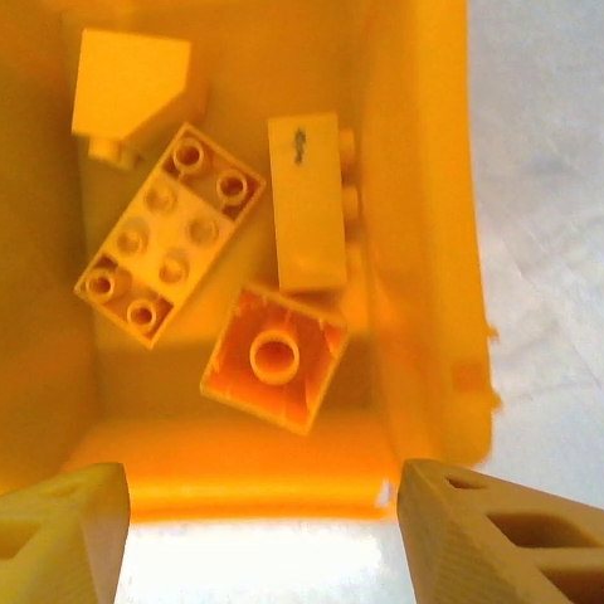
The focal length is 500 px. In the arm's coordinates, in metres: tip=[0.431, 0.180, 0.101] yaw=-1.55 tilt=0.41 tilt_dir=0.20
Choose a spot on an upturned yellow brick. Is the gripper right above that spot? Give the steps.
Upturned yellow brick: at (273, 357)
Spot straight below the gripper: (271, 424)
Gap right in the picture ≈ 0.000 m
Gap up in the picture ≈ 0.018 m
Picture right, in the arm's axes = (cos(yaw), sin(yaw)) = (cos(-1.55), sin(-1.55)) = (0.021, -1.000)
Picture up, in the arm's axes = (-sin(yaw), cos(yaw)) = (1.000, 0.021)
Move = gap right * picture right + gap up * picture up = 0.000 * (0.021, -1.000) + 0.018 * (1.000, 0.021) = (0.018, 0.000) m
Target = tip + move = (0.431, 0.180) + (0.018, 0.000) = (0.449, 0.180) m
Distance to move = sqrt(0.018^2 + 0.000^2) = 0.018 m
Lined up (within 0.02 m)? 0.018 < 0.02, so yes
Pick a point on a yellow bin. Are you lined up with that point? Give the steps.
Yellow bin: at (418, 189)
Spot straight below the gripper: (271, 424)
Gap right in the picture ≈ 0.032 m
Gap up in the picture ≈ 0.057 m
Picture right, in the arm's axes = (cos(yaw), sin(yaw)) = (cos(-1.55), sin(-1.55)) = (0.021, -1.000)
Picture up, in the arm's axes = (-sin(yaw), cos(yaw)) = (1.000, 0.021)
Move = gap right * picture right + gap up * picture up = 0.032 * (0.021, -1.000) + 0.057 * (1.000, 0.021) = (0.058, -0.031) m
Target = tip + move = (0.431, 0.180) + (0.058, -0.031) = (0.489, 0.149) m
Distance to move = sqrt(0.058^2 + (-0.031)^2) = 0.066 m
Lined up (within 0.02 m)? 0.066 >= 0.02, so no
